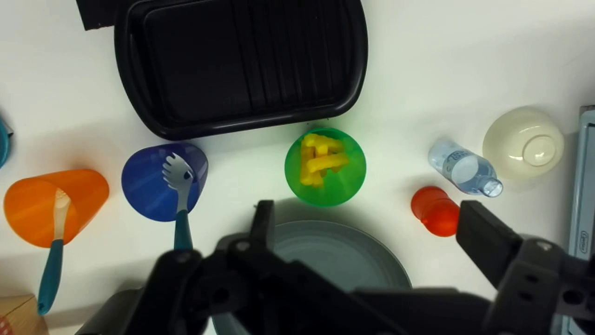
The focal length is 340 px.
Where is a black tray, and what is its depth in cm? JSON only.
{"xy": [241, 65], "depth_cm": 37.4}
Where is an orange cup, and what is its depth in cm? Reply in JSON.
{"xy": [81, 200], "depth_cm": 36.0}
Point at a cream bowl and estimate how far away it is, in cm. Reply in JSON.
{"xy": [523, 141], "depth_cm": 35.8}
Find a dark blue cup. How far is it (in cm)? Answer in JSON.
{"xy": [146, 188], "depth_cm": 37.0}
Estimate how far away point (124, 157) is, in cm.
41.2
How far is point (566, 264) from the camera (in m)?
0.111
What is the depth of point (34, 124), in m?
0.404
